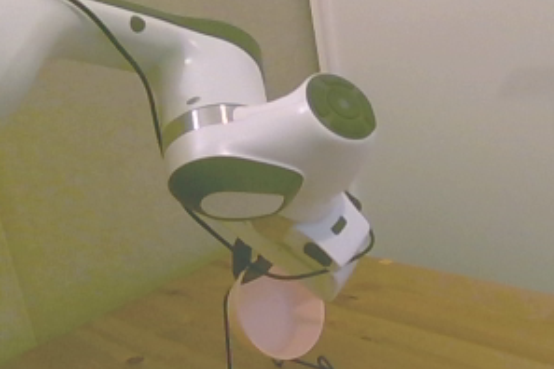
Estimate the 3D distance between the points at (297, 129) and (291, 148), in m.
0.017
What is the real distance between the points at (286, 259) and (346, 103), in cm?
23.0
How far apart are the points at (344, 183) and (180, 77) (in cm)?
16.9
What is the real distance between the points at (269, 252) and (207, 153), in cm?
22.6
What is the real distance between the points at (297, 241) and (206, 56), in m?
0.199
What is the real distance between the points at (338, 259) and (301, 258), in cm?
6.5
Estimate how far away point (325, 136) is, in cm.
59.5
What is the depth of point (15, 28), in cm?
47.2
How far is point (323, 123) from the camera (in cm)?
59.3
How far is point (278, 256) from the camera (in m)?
0.773
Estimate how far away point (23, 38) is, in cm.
47.5
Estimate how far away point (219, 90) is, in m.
0.609
